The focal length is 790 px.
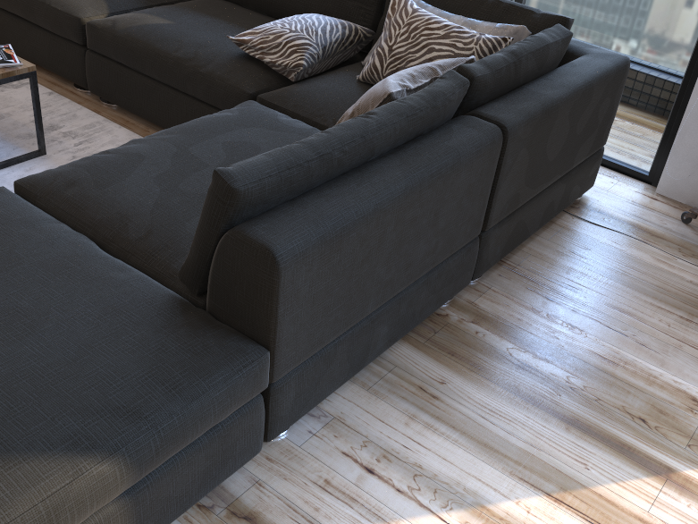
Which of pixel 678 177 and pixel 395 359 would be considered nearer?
pixel 395 359

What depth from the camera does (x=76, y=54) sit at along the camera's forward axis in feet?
11.3

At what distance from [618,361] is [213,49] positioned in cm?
189

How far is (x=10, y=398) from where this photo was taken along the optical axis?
58.0 inches

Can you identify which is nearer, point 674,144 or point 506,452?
point 506,452

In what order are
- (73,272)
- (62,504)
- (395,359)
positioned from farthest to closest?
(395,359) → (73,272) → (62,504)

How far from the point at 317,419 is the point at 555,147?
1.27 meters

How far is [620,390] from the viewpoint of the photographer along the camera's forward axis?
2.25 meters

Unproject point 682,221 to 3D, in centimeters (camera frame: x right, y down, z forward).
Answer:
(133, -16, 315)

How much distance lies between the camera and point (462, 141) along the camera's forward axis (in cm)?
215

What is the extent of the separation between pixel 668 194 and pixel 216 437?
7.85ft

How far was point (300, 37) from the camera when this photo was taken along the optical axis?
2.98 meters

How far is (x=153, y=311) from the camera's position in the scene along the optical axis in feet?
5.74

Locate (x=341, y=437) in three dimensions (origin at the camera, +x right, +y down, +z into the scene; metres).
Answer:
(-0.02, 0.44, 1.99)

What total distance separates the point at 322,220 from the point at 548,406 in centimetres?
89

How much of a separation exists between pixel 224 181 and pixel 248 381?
0.42 m

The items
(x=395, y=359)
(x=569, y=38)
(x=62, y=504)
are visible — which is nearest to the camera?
(x=62, y=504)

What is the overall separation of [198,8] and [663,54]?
6.47 ft

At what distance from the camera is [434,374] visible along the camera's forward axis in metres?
2.23

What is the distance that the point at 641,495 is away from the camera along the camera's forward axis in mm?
1930

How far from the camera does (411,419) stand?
81.3 inches

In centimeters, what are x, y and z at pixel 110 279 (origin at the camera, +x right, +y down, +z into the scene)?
(-55, 4, 183)

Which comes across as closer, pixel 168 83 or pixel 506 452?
pixel 506 452
